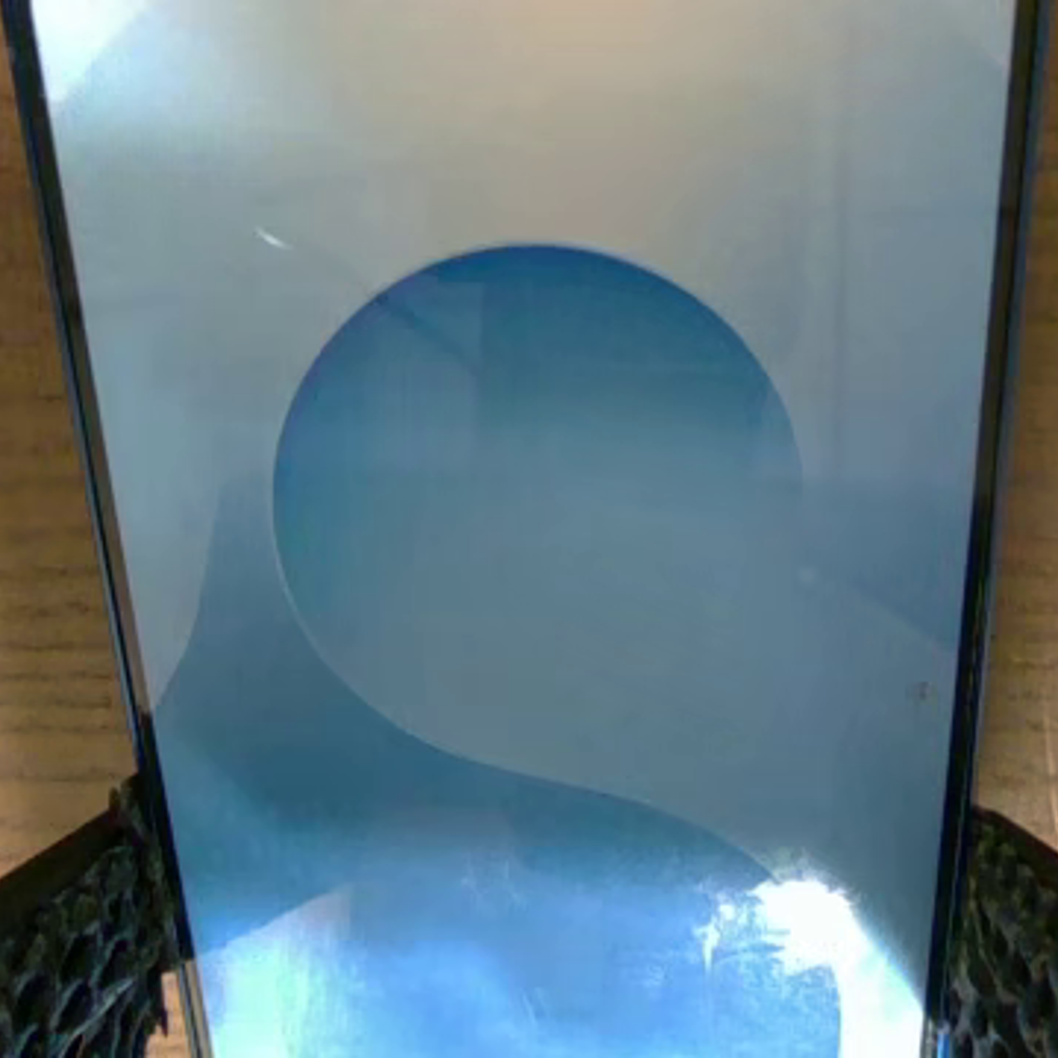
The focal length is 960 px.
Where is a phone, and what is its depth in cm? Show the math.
Pixel: (533, 268)
Opposite edges: (98, 529), (991, 529)
Size in the image = 991 - 98 = 893 px
Real size ~ 8.0 cm
Depth = focal length * real size / size in the image = 960 * 8.0 / 893 = 8.6 cm
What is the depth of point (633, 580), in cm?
8.5
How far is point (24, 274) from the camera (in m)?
0.083
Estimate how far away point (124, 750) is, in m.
0.096
